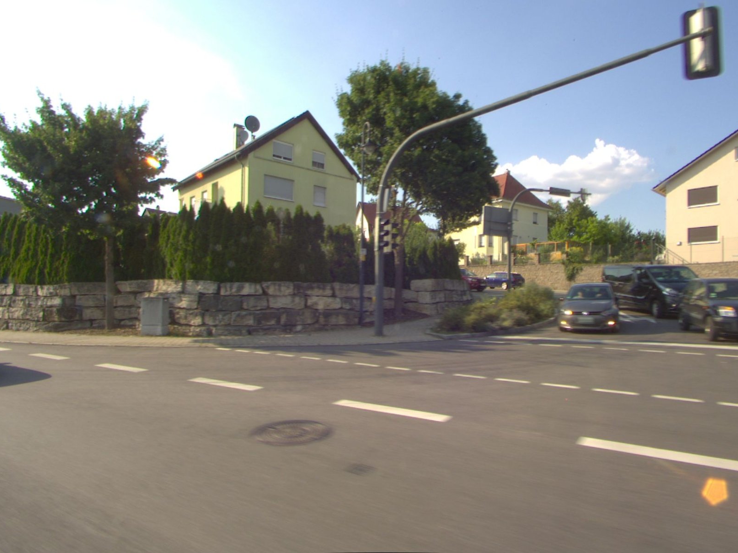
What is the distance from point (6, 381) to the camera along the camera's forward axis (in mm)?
7703

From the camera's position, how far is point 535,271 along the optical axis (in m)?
40.5

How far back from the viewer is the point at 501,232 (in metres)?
24.3

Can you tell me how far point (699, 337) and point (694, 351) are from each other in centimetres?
282

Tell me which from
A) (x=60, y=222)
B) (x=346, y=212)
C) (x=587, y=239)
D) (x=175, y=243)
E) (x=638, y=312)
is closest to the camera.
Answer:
(x=60, y=222)

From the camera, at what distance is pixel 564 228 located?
2336 inches

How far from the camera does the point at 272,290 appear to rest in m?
14.9

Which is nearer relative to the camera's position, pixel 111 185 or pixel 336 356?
pixel 336 356

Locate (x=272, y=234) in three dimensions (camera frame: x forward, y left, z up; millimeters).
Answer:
(15632, 3287, 1378)

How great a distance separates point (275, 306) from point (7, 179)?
888cm

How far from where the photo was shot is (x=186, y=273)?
1574cm

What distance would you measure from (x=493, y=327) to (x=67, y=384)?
34.4ft

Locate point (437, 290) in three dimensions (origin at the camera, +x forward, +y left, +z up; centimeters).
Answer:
(1934, -294, -59)

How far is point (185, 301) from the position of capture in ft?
49.2

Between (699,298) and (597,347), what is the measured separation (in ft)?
11.4

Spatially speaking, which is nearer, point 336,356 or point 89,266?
point 336,356

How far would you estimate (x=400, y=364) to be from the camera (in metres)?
8.94

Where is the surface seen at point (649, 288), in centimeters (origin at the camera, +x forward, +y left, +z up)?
(1731, -1092, -45)

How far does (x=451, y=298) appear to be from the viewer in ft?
65.8

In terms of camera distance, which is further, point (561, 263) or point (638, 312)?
point (561, 263)

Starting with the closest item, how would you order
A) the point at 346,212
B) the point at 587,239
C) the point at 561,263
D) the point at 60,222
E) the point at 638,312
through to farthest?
the point at 60,222 < the point at 638,312 < the point at 346,212 < the point at 561,263 < the point at 587,239

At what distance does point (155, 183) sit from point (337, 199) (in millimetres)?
20516

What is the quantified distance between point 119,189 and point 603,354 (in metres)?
15.4
